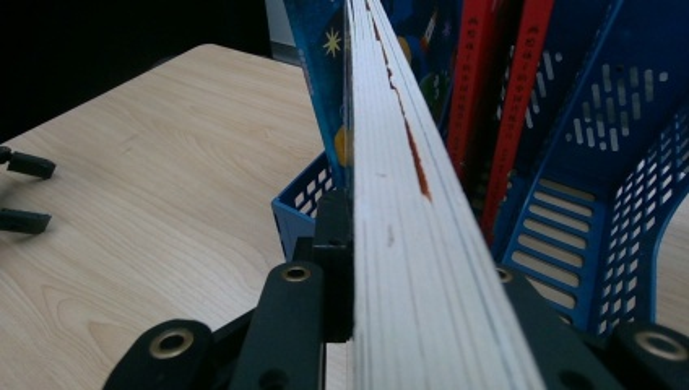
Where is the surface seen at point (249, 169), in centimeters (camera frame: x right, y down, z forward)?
(-11.5, -3.1, 43.3)

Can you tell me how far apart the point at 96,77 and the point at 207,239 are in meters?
1.514

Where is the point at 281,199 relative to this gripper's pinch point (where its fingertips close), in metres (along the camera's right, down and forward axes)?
(-0.057, -0.003, 0.166)

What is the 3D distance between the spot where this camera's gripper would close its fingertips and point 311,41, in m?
0.140

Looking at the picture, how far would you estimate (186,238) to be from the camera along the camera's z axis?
0.361m

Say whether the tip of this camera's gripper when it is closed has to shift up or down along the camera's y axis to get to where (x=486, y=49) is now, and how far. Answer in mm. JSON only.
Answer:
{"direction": "up", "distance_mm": 88}

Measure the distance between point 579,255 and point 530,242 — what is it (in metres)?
0.043

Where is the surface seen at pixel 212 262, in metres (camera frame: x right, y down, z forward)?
(-0.127, 0.066, 0.341)

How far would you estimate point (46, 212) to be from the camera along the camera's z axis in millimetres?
392

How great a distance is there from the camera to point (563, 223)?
14.17 inches

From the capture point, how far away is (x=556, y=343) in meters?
0.060

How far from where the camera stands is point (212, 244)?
35.5 cm

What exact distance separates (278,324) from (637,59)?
0.380m

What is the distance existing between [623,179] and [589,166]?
3.4cm

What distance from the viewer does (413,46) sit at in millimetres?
302

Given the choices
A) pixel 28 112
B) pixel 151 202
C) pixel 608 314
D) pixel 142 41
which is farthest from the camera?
pixel 142 41

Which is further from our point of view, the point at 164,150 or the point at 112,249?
the point at 164,150

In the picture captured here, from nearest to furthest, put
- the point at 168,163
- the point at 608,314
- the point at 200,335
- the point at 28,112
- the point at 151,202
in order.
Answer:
the point at 200,335 → the point at 608,314 → the point at 151,202 → the point at 168,163 → the point at 28,112

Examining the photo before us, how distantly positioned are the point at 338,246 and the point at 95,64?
5.839ft

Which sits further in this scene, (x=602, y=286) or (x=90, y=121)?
(x=90, y=121)

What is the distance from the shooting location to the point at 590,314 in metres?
0.286

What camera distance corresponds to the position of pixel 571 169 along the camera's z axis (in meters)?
0.391

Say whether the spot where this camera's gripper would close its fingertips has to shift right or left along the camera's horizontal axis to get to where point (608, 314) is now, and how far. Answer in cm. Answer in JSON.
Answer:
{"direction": "right", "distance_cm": 18.4}

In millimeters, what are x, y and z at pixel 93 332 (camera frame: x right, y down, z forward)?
(-210, 115, 293)

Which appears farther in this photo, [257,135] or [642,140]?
[257,135]

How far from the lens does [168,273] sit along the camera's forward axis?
33.2 cm

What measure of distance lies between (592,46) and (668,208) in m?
0.126
